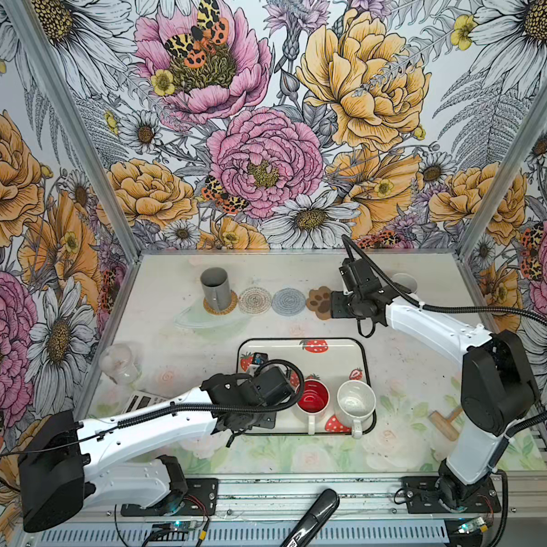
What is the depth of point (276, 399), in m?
0.614
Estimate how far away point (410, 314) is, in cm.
60.8
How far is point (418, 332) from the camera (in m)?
0.603
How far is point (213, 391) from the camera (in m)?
0.555
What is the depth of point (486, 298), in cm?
116.6
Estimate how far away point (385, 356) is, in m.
0.985
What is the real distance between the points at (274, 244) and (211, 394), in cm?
79.9
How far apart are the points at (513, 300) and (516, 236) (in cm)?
18.6
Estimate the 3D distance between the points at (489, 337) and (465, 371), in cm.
6.5
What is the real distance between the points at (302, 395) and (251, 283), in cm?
43.5
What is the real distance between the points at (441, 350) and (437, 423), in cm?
37.3
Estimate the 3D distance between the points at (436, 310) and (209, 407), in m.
0.409
